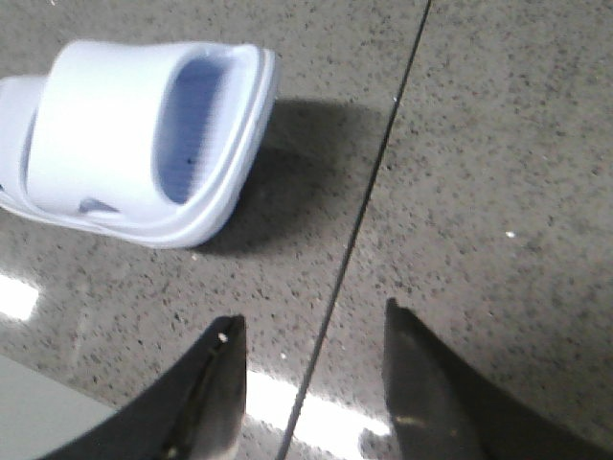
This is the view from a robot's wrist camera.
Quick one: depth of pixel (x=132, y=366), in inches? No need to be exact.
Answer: ~11 inches.
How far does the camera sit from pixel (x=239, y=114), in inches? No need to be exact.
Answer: ~8 inches.
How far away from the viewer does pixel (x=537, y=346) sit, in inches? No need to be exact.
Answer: ~8 inches.
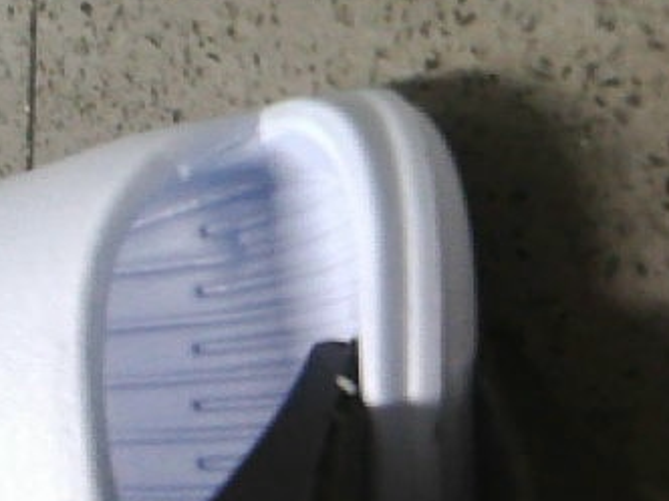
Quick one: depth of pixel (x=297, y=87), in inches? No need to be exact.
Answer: ~6 inches.
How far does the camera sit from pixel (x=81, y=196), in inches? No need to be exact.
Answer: ~5 inches.
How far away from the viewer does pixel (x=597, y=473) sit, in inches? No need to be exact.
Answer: ~3 inches.
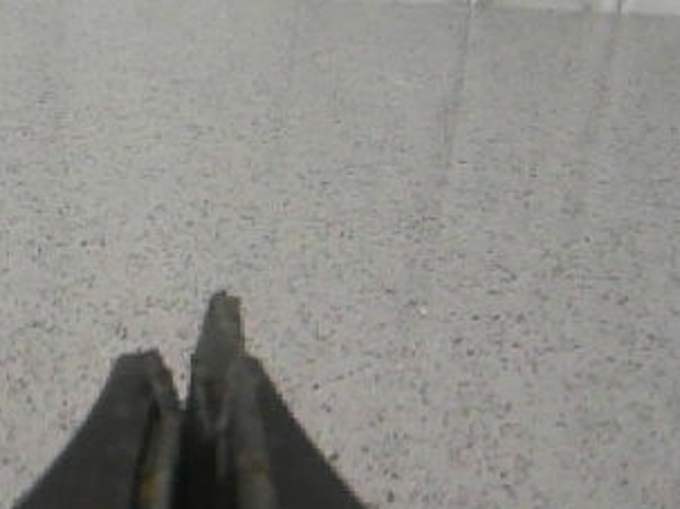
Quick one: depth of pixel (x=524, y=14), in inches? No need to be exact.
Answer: ~30 inches.
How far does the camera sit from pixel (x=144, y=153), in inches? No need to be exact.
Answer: ~19 inches.
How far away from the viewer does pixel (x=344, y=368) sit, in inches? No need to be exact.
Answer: ~14 inches.
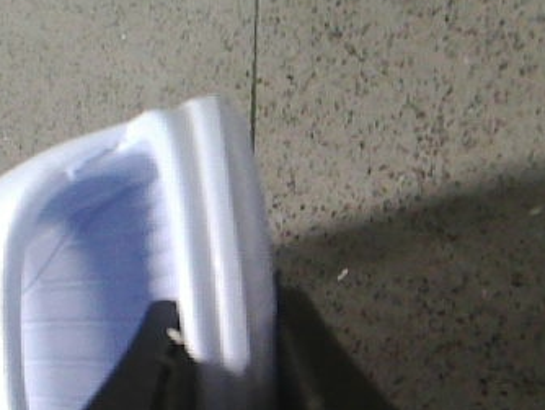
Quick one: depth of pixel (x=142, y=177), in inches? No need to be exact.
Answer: ~5 inches.
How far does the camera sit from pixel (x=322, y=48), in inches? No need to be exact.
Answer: ~13 inches.
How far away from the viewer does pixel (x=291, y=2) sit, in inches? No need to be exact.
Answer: ~14 inches.
